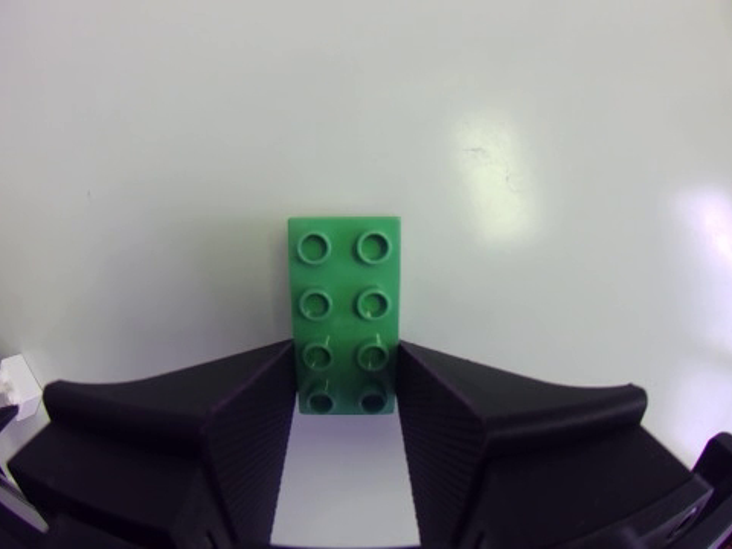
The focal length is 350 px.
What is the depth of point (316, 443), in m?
0.128
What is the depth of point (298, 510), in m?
0.131
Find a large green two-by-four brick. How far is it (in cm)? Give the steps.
Position in the image: (346, 307)
Edges: (292, 315), (398, 315)
Apparent size = 398 − 292 = 106 px
True size ≈ 3.3 cm
Distance from the camera = focal length × true size / apparent size = 350 × 3.3 / 106 = 10.9 cm
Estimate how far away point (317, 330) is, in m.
0.107
